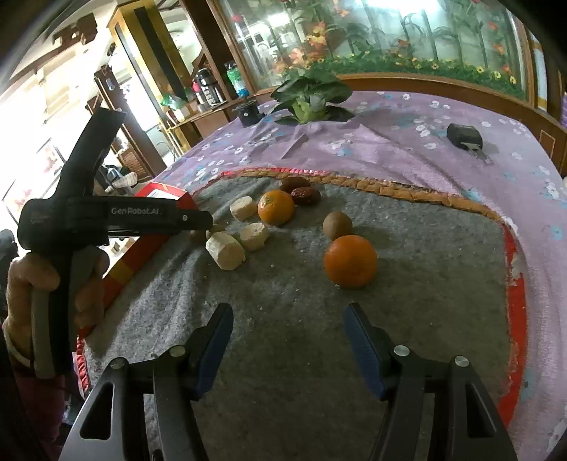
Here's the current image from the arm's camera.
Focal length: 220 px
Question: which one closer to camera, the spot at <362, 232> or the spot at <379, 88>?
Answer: The spot at <362, 232> is closer.

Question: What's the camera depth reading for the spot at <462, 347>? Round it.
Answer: Approximately 9 centimetres.

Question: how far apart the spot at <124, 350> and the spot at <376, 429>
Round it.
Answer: Around 23 centimetres.

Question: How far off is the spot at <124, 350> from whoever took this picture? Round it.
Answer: Roughly 16 centimetres from the viewpoint.

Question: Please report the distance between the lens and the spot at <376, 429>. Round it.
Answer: Depth: 8 centimetres.

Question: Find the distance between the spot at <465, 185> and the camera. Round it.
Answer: 17 centimetres or so.

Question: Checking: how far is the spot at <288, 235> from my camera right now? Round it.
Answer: Approximately 19 centimetres.

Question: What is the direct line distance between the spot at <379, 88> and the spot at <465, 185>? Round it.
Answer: About 108 centimetres apart.

